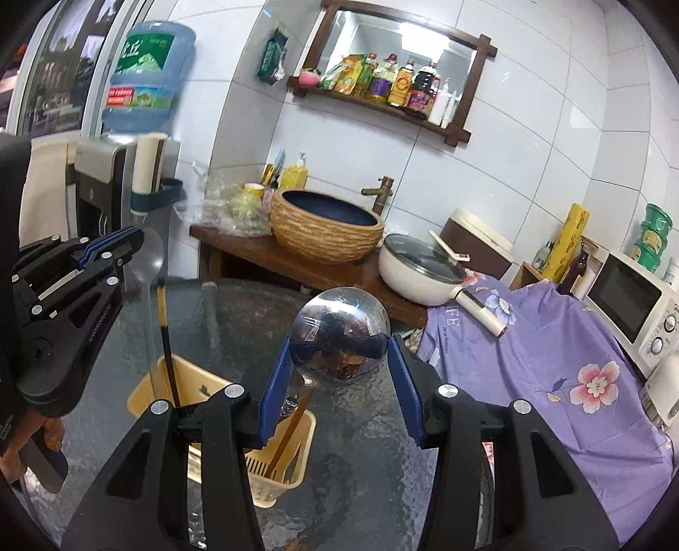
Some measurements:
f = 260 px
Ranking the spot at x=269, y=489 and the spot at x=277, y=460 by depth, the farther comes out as the spot at x=277, y=460.
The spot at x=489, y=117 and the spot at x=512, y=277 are 75.3 cm apart.
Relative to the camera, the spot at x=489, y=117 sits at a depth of 81.5 cm.
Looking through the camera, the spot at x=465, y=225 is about 82.4 cm away.
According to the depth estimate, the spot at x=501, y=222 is 98.4 cm from the camera.
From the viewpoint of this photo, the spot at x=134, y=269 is 15.6 cm away.
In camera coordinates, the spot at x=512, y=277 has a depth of 106.6 cm.
